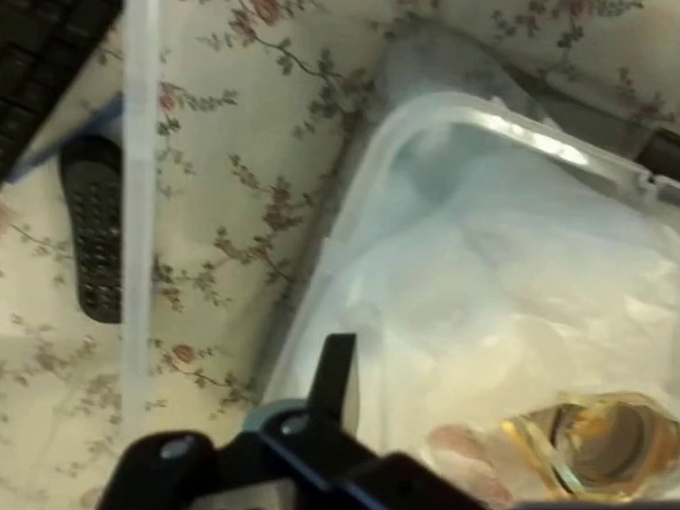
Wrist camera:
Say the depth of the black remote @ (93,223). ~583 millimeters
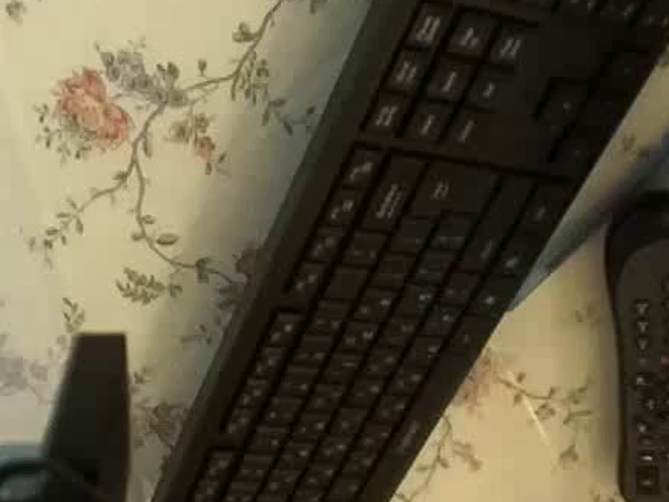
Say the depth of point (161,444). ~587 millimeters
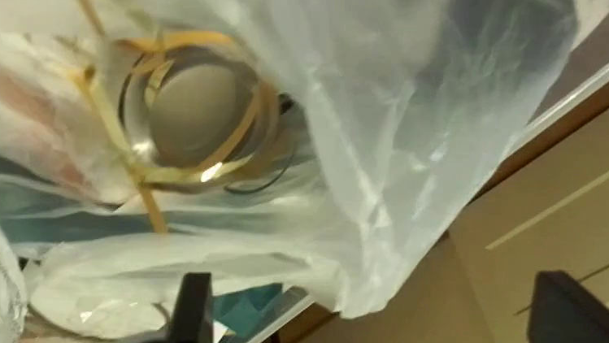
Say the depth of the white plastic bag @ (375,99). ~249 millimeters
